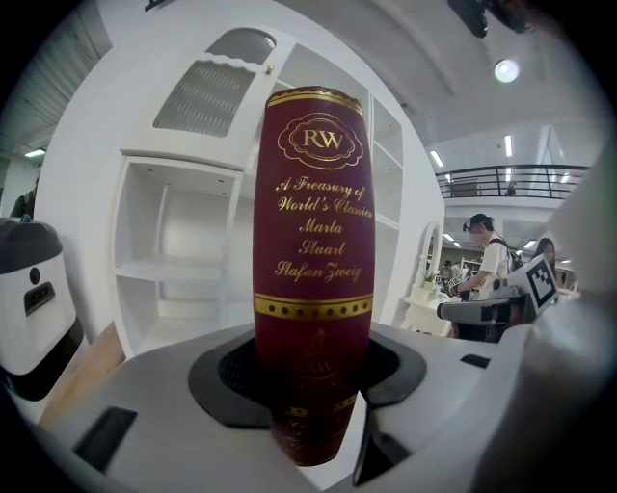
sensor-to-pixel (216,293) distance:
19.9 in.
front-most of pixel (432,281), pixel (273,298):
Pixel (273,298).
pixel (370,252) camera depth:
2.4 in.
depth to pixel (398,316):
49.8 in.
